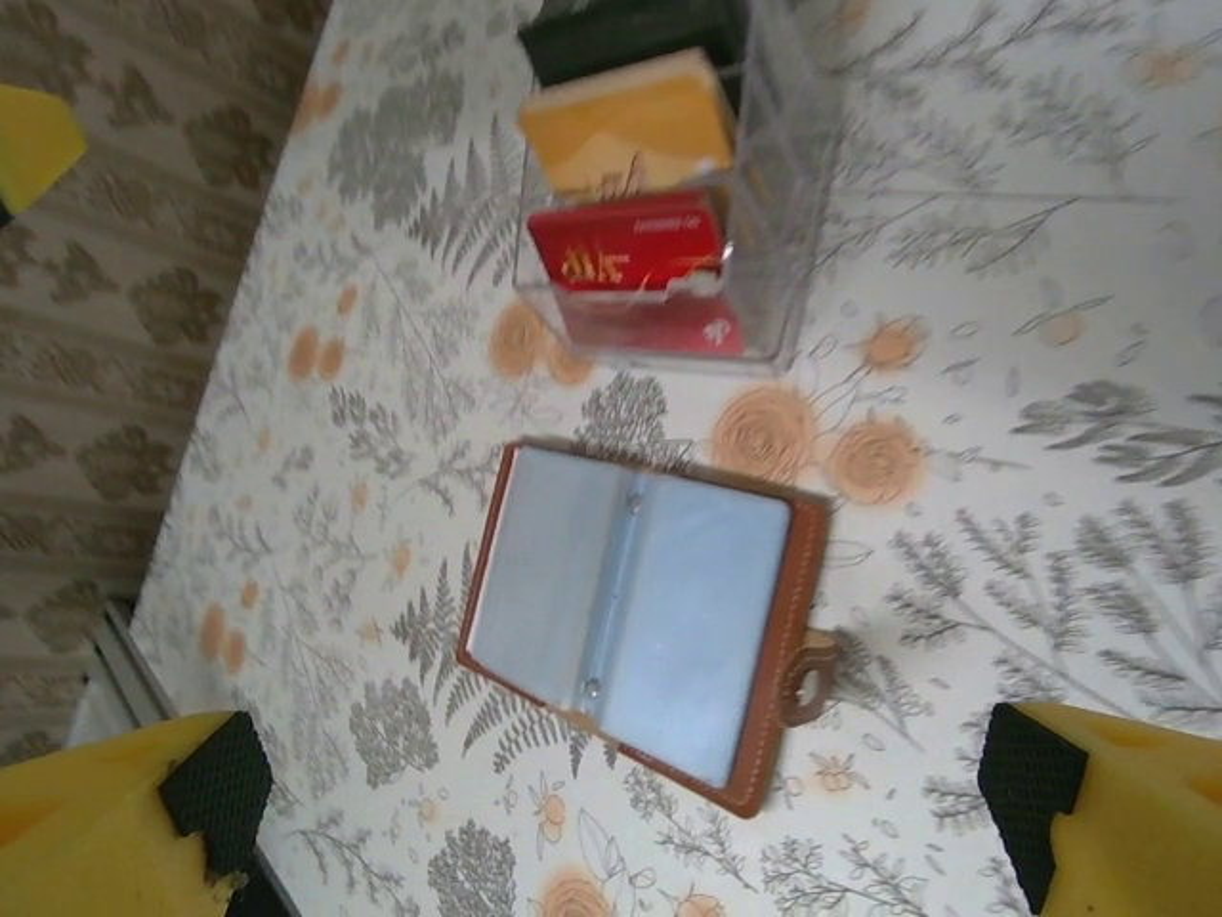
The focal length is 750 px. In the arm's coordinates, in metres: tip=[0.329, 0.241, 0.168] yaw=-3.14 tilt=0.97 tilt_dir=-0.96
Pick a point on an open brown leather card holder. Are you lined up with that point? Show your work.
Open brown leather card holder: pixel (640, 612)
Spot straight below the gripper: (973, 707)
Error right in the image ≈ -0.106 m
Error up in the image ≈ 0.034 m
Image right, in the arm's axes = (cos(yaw), sin(yaw)) = (cos(-3.14), sin(-3.14)) = (-1.000, -0.002)
Image up, in the arm's axes = (-sin(yaw), cos(yaw)) = (0.002, -1.000)
Move = error right · image right + error up · image up = -0.106 · (-1.000, -0.002) + 0.034 · (0.002, -1.000) = (0.106, -0.034) m
New position = tip + move = (0.329, 0.241) + (0.106, -0.034) = (0.435, 0.207) m
Length of the move = √(0.106² + (-0.034)²) = 0.111 m
Lined up (within 0.02 m)? 0.111 ≥ 0.02, so no
